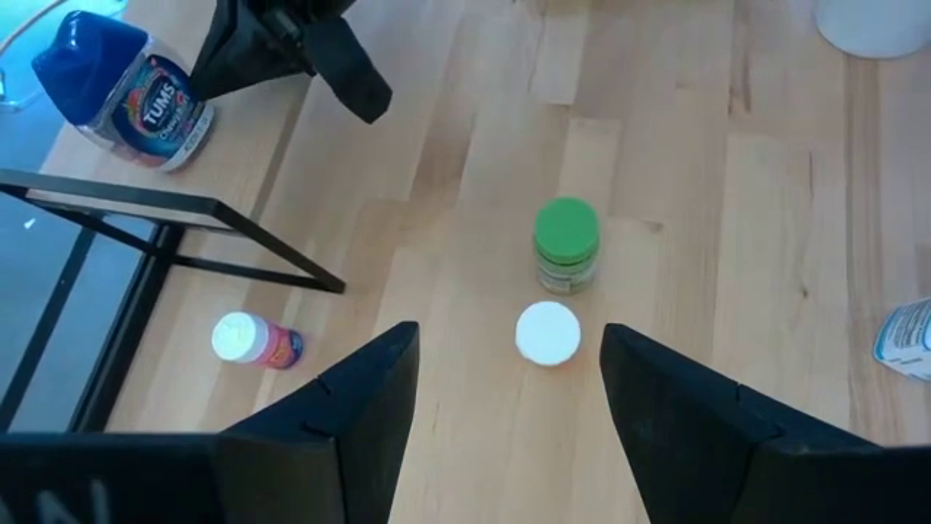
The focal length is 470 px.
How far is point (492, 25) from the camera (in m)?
0.504
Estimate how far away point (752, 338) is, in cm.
36.9
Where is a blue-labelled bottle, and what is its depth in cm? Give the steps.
Position in the image: (111, 74)
Endpoints: (90, 137), (160, 44)
Apparent size = √((160 - 90)² + (137 - 44)²) = 116 px
True size ≈ 7.6 cm
Depth = focal length × true size / apparent size = 470 × 7.6 / 116 = 30.8 cm
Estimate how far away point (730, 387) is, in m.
0.073
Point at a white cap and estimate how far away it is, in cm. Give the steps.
Position in the image: (547, 339)
Endpoints: (547, 302), (547, 366)
Apparent size = 366 - 302 = 64 px
True size ≈ 4.5 cm
Depth = focal length × true size / apparent size = 470 × 4.5 / 64 = 33.0 cm
